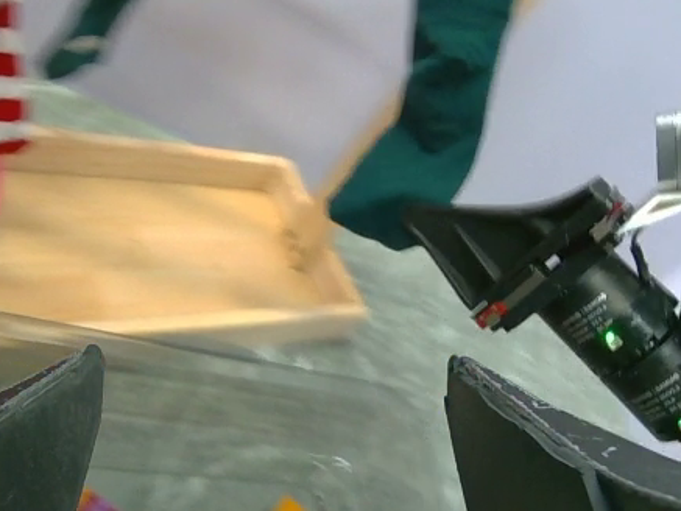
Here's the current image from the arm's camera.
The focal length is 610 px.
Query: Depth ordering question: the spot at 53,419 in front of the spot at 667,251 relative to the camera?
Result: Yes
Query: Say whether the spot at 352,44 is located less than 200cm from the camera that shot this.
Result: Yes
Query: Report the point-to-point distance between the spot at 611,116 and the spot at 667,251. Answer in centimeters. A rough figure will do.
Result: Straight line: 31cm.
Query: What's the z-distance of the spot at 611,116 from the camera (centimeters)? A rough figure will do.
Result: Around 81cm.
Query: Please determine how far apart the spot at 211,232 and the spot at 513,88 are. Answer in centimeters. A rough figure will do.
Result: 41cm or so.
Query: which one closer to camera, the spot at 211,232 or the spot at 75,237?
Result: The spot at 75,237 is nearer.
Query: The spot at 53,419 to the spot at 75,237, how far (centimeters)? A rough figure will do.
Result: Around 51cm, point to point.
Query: Find out if the spot at 513,88 is farther than 50cm from the camera
Result: Yes
